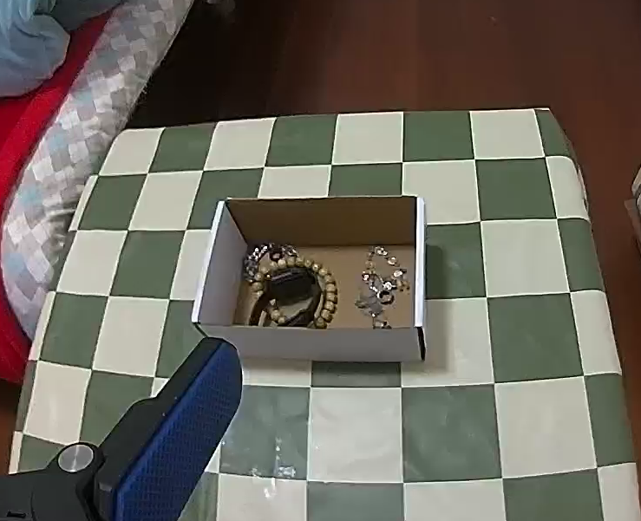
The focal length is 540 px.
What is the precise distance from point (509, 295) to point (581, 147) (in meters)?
0.782

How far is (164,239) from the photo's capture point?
56.0 centimetres

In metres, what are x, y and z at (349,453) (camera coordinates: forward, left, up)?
(0.412, -0.016, -0.155)

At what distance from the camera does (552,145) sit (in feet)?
1.719

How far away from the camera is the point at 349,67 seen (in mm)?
1326

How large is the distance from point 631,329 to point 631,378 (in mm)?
95

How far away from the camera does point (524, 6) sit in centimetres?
135.8

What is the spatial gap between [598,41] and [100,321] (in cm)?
138.1

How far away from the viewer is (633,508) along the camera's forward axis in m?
0.333

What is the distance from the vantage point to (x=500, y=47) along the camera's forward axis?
127.7 cm

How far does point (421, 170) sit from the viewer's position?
0.540m

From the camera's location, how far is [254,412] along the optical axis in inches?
17.51

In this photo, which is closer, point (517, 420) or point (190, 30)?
point (517, 420)

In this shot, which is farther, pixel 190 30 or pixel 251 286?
pixel 190 30

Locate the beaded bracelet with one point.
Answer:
(291, 289)

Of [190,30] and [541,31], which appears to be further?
[190,30]

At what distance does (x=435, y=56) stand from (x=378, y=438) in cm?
113.4

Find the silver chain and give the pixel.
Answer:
(383,283)

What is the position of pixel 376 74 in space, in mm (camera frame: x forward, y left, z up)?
(1297, -133, 471)
